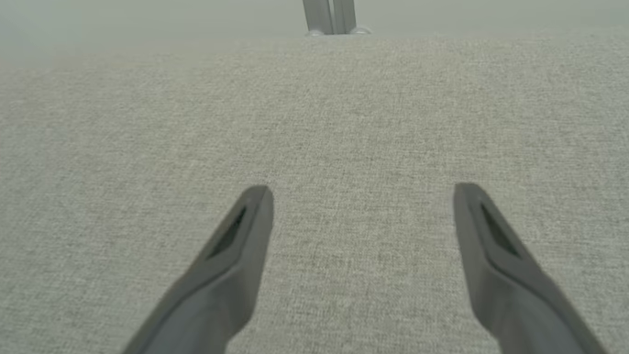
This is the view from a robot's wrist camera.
For the spot at pixel column 316, row 174 versus the spot at pixel column 186, row 50, the deeper object is the spot at pixel column 186, row 50.
Looking at the spot at pixel column 426, row 170 and the spot at pixel column 262, row 219, what sits nearer the lens is the spot at pixel column 262, row 219.
As the crow flies, the spot at pixel column 146, row 193 to the spot at pixel column 569, row 264 is 20.1 centimeters.
In this photo, of the spot at pixel column 569, row 264 and the spot at pixel column 146, row 193, the more distant one is the spot at pixel column 146, row 193.
The camera is separated from the spot at pixel column 7, row 204 by 25.5 centimeters.
The vector from the spot at pixel column 7, row 204 to the spot at pixel column 426, row 170 has a length of 22.5 centimeters.
Straight-line distance, the spot at pixel column 316, row 174 to the spot at pixel column 186, row 50: 22.6 centimeters.
